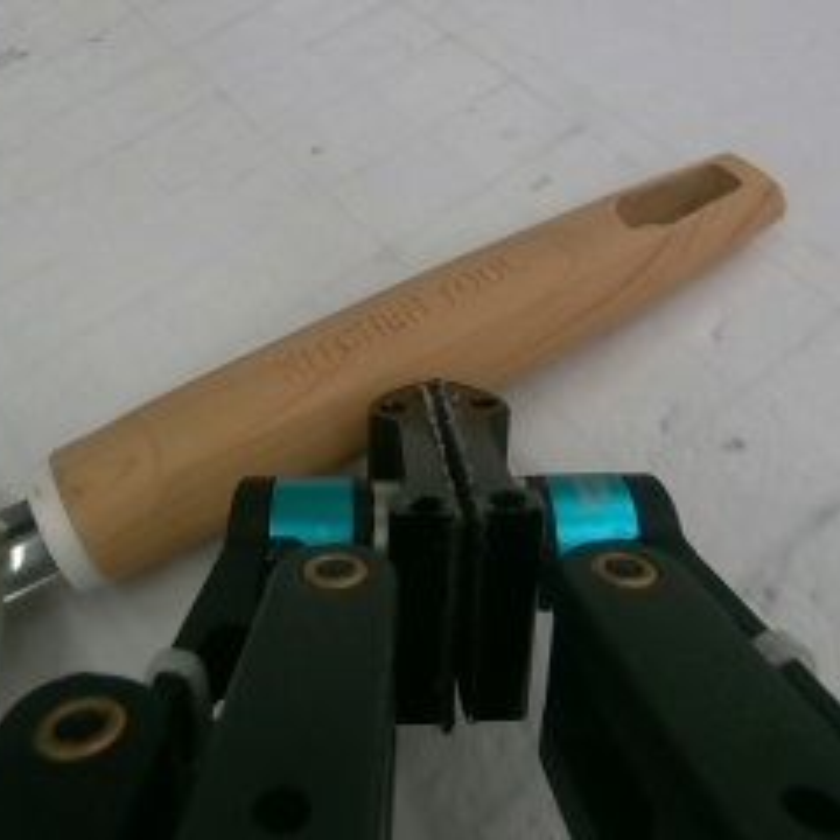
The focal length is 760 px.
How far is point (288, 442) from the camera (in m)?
0.10
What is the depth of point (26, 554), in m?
0.11
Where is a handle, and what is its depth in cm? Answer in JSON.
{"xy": [134, 488], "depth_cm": 10.4}
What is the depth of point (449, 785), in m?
0.09
